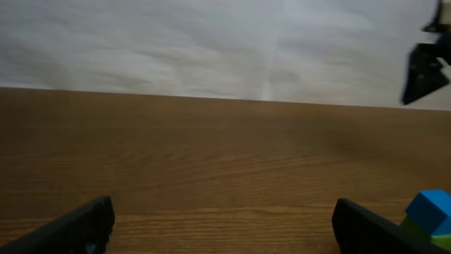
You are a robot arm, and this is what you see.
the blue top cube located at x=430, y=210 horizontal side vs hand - right
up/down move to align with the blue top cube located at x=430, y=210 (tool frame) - 4 in down
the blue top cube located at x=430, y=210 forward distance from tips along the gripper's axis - 4 in
